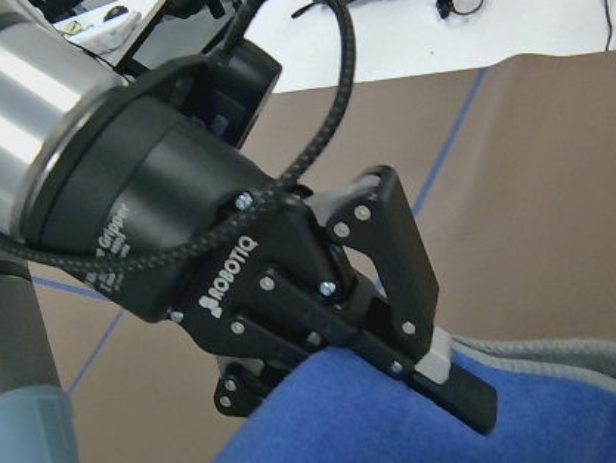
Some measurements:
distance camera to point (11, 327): 31.1 cm
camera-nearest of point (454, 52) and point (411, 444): Point (411, 444)
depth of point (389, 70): 114.9 cm
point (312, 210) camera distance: 24.5 cm
